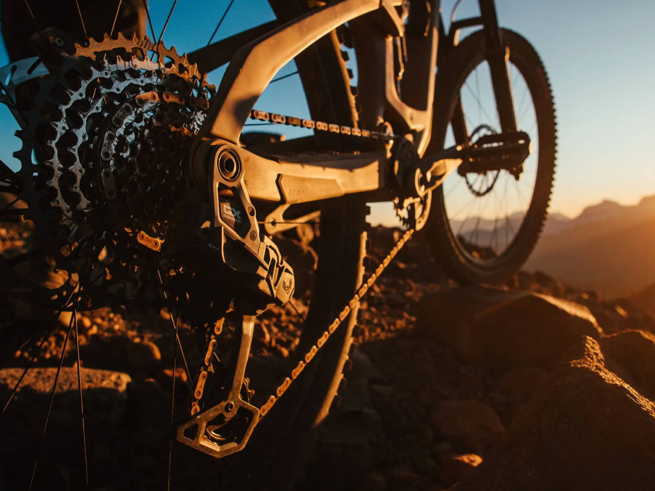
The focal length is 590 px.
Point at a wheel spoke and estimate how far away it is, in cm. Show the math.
Position in the image: (53, 392)
Edge pixels: (30, 489), (77, 286)
Size in pixels = √((77 - 30)² + (489 - 286)²) = 208 px
Real size ≈ 16.5 cm
Depth = focal length × real size / size in pixels = 590 × 16.5 / 208 = 46.8 cm
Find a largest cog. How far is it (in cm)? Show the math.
Position in the image: (115, 163)
Edge pixels: (103, 294), (123, 37)
Size in pixels = √((123 - 103)² + (294 - 37)²) = 258 px
Real size ≈ 19.9 cm
Depth = focal length × real size / size in pixels = 590 × 19.9 / 258 = 45.5 cm
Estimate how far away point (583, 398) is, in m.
0.498
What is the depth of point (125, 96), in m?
0.458
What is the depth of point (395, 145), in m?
0.672
